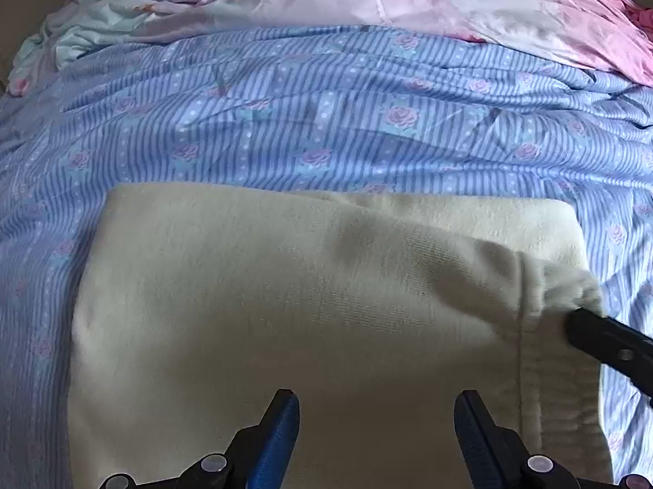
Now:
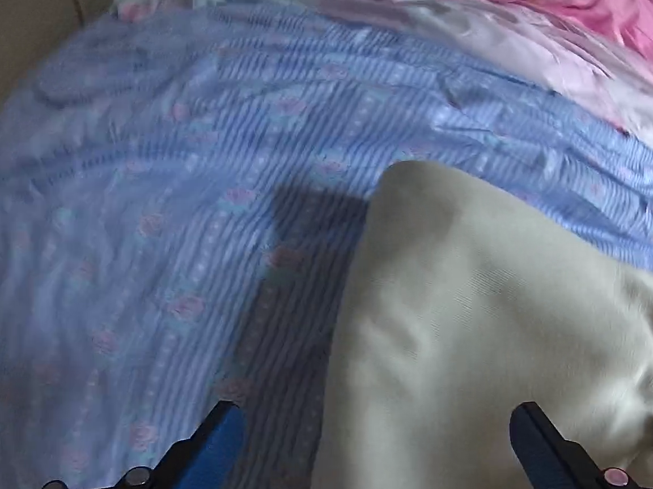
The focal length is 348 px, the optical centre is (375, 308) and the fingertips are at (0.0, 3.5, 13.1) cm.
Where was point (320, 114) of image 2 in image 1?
[98, 158]
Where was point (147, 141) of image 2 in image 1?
[3, 223]
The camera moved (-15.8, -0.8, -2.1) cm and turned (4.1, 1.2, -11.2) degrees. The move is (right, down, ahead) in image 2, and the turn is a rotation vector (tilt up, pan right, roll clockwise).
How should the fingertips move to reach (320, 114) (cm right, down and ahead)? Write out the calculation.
Match in image 1: (98, 158)
Lens distortion: too large to triangulate
Depth by eye ≈ 21.6 cm
Right of the camera ≈ -3.9 cm
Down from the camera ≈ -13.7 cm
Offset = (right, down, depth) − fingertips = (-3.9, -13.7, 21.6) − (0.0, 3.5, 13.1) = (-3.9, -17.2, 8.5) cm
Between the fingers? no
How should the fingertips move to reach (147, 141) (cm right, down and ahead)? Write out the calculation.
Match in image 1: (3, 223)
Lens distortion: too large to triangulate
Depth by eye ≈ 20.1 cm
Right of the camera ≈ -17.6 cm
Down from the camera ≈ -12.8 cm
Offset = (right, down, depth) − fingertips = (-17.6, -12.8, 20.1) − (0.0, 3.5, 13.1) = (-17.6, -16.3, 7.0) cm
Between the fingers? no
